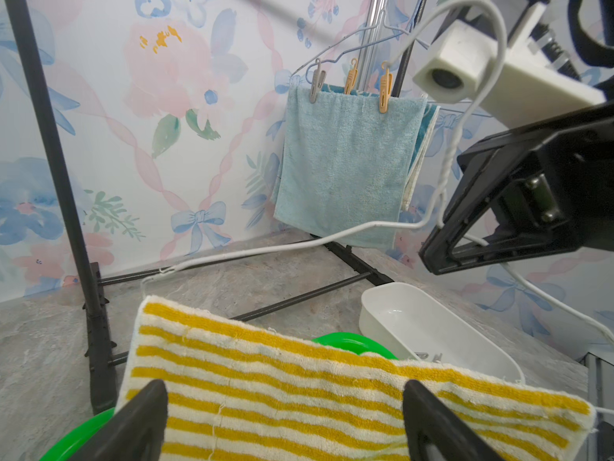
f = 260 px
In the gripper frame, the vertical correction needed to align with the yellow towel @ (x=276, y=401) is 2.8in down.
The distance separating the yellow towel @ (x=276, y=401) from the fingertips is 3.3in.
